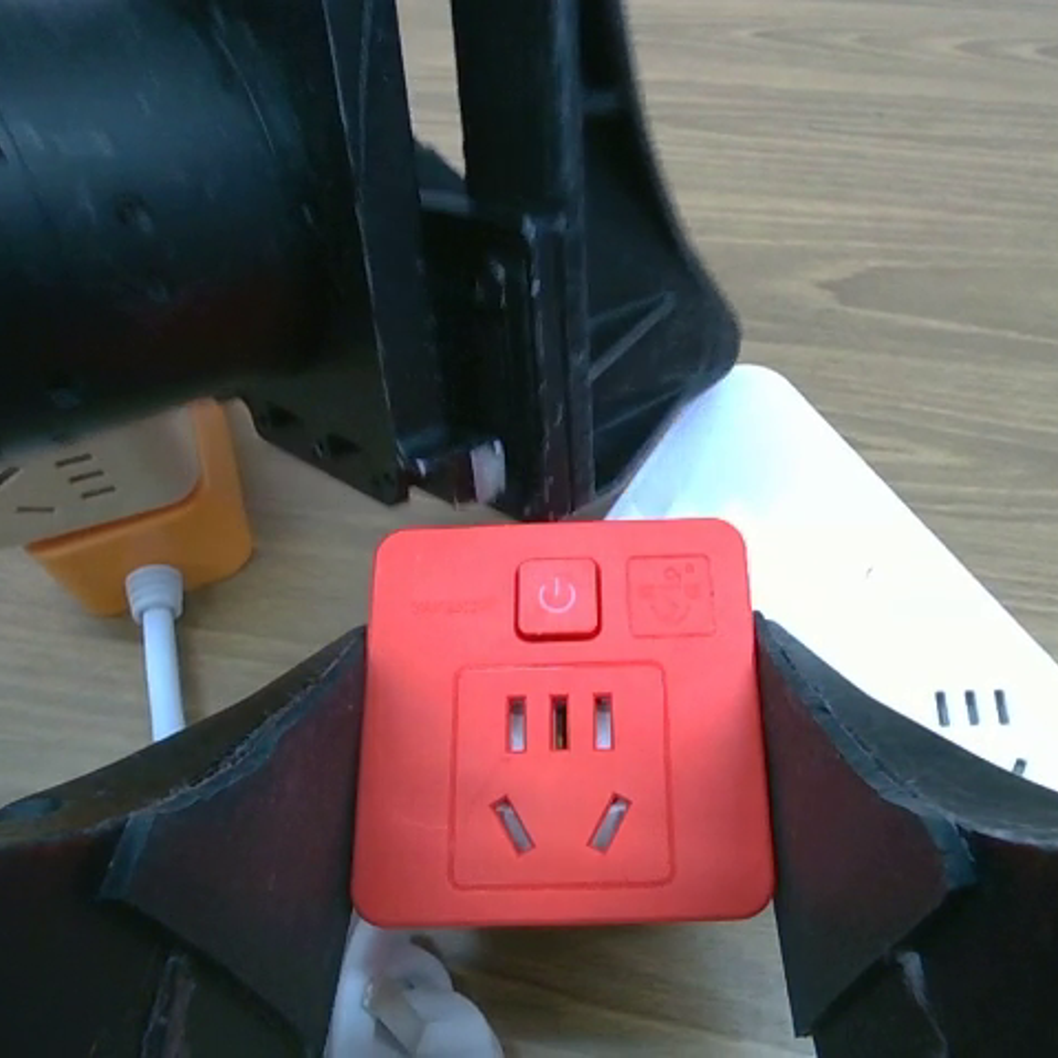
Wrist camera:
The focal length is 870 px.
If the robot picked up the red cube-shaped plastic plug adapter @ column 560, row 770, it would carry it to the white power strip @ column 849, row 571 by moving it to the right in the frame.
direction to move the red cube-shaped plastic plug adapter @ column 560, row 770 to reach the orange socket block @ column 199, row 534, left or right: left
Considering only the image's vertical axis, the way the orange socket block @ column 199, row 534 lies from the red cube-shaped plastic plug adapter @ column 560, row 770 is up.
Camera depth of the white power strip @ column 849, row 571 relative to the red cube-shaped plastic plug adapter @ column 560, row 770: farther.
